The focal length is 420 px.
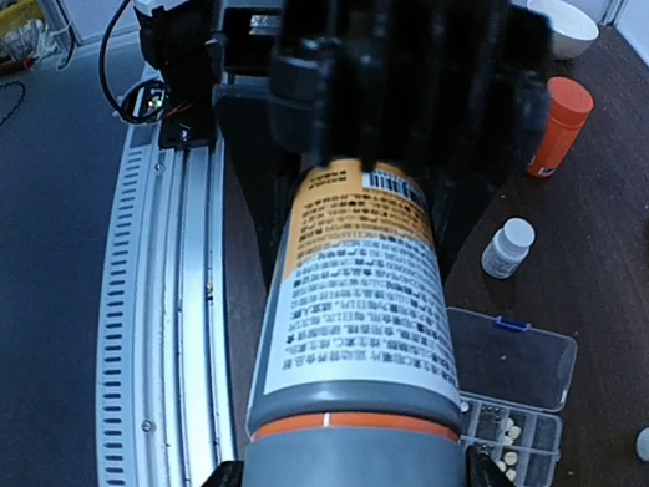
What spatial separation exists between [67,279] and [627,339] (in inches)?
22.36

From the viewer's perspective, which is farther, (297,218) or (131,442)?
(131,442)

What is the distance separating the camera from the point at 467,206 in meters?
0.124

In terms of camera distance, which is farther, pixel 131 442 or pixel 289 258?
pixel 131 442

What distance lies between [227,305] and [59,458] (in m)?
0.220

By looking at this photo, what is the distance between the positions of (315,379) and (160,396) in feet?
0.995

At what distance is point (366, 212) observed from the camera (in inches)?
4.34

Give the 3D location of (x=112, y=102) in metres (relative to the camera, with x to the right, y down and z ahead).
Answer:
(-0.265, -0.175, 0.463)

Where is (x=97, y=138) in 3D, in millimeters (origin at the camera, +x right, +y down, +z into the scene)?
(-290, -134, 477)

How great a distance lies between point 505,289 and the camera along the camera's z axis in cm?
36.6

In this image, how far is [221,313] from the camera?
0.364 meters

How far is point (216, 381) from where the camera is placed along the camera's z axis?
1.100 ft

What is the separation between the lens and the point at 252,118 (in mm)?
115

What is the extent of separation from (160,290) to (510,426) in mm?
332

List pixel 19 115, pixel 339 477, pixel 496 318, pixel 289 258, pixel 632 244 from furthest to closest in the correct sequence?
pixel 19 115
pixel 632 244
pixel 496 318
pixel 289 258
pixel 339 477

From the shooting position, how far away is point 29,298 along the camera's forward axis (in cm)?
37.4

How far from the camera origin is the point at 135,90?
51.7 cm

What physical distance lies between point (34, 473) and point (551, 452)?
46.1 cm

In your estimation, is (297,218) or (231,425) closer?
(297,218)

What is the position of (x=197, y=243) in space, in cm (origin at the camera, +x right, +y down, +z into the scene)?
(-12.3, 0.0, 39.9)

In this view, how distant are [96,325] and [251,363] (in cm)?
15.9

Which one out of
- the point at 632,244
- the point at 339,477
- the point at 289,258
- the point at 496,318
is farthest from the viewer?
the point at 632,244

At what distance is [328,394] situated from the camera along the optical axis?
77mm
